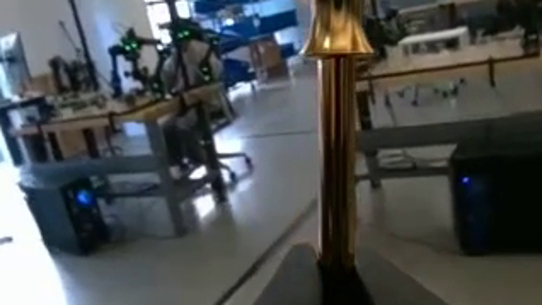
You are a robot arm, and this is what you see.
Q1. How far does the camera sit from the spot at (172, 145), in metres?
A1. 3.760 m.

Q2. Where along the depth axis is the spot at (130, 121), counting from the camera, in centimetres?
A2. 352.6 cm.

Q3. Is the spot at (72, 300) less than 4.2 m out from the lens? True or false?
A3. True.

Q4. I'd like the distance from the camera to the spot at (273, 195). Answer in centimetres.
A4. 402.9 cm.

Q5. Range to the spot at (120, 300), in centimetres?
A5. 297.7 cm.

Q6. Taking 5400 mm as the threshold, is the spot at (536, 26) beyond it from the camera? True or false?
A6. False.

